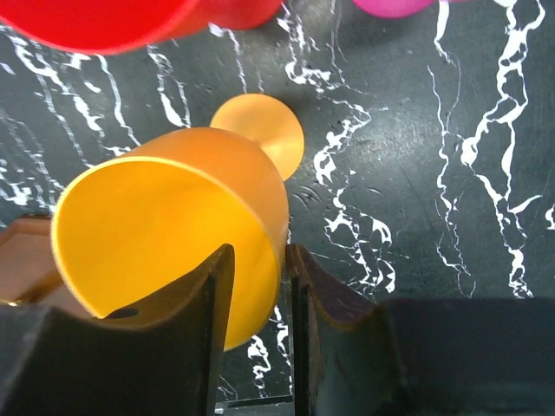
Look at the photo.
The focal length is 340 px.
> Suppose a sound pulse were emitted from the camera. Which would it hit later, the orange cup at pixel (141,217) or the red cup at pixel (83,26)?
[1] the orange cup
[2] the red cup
1
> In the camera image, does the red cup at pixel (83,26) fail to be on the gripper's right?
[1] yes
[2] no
1
